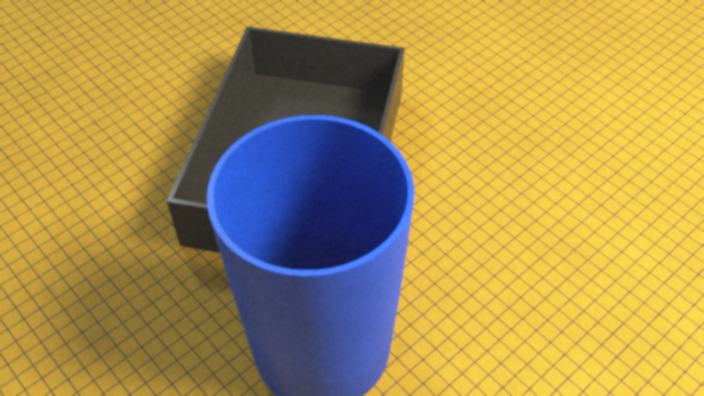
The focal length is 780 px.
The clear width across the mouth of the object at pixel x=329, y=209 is 8.8 cm.
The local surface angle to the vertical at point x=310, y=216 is 2 degrees.
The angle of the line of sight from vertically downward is 39 degrees.
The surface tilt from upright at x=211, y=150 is 0 degrees.
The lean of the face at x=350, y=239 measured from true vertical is 3 degrees.
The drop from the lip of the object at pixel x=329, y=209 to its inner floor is 14.4 cm.
